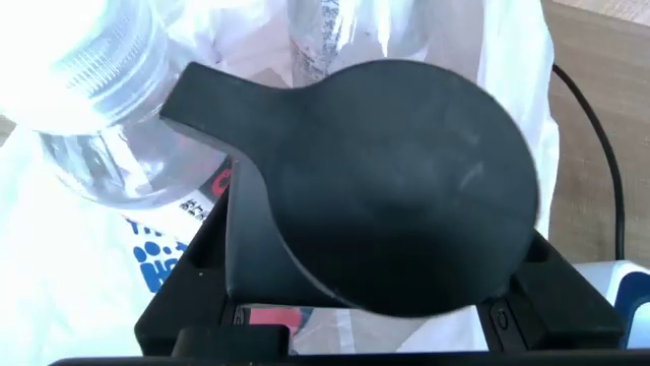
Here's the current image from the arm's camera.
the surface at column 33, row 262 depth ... 0.196 m.
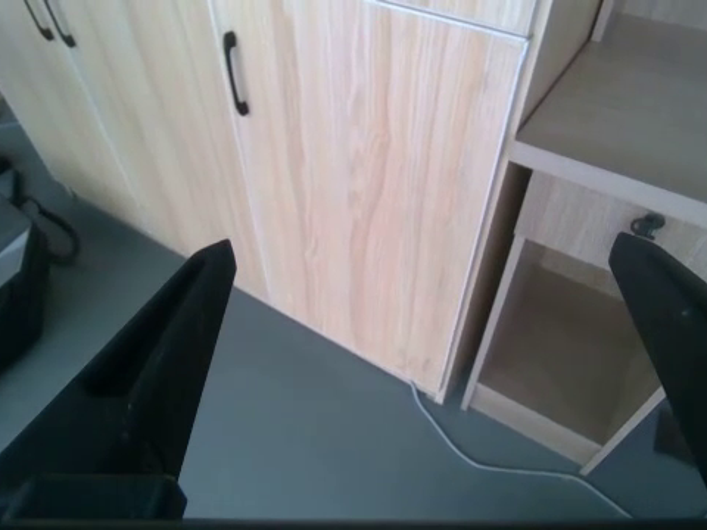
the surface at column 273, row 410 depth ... 0.975 m.
